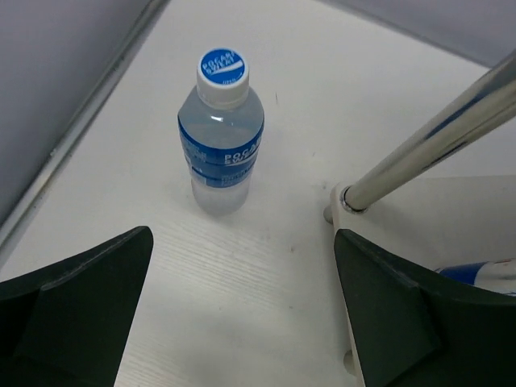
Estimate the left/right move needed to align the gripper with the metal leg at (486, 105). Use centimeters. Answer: From here, 11.7 cm right.
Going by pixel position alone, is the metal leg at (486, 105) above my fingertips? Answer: Yes.
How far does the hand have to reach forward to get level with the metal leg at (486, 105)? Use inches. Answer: Roughly 1.9 in ahead of the tips.
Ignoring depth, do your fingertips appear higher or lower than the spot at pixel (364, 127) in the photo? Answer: In the photo, the fingertips appear lower than the spot at pixel (364, 127).
